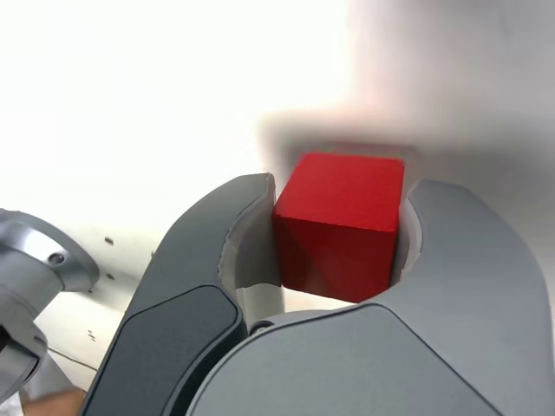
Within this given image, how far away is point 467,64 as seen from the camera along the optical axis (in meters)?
0.114

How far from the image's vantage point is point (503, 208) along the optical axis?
0.146 metres

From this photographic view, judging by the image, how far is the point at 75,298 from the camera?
1.360 feet

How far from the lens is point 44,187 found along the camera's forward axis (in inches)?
10.23

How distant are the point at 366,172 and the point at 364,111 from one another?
3.3 cm

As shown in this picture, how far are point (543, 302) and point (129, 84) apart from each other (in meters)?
0.178

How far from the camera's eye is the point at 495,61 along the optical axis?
4.38 inches

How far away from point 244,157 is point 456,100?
98mm

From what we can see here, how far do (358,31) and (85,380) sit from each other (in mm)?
847

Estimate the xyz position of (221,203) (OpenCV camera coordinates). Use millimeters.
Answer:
(-16, -2, 101)

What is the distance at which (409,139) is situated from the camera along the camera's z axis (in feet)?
0.457

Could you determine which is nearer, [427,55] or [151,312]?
[151,312]

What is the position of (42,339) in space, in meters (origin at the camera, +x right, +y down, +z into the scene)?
(-0.210, 0.118, 0.302)

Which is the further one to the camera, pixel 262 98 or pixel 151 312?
pixel 262 98

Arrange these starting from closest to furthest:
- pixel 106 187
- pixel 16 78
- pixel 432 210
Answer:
pixel 432 210, pixel 16 78, pixel 106 187

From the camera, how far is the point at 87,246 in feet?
0.998

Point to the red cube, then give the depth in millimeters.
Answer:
(342, 222), 100 millimeters

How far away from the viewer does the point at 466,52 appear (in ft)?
0.367
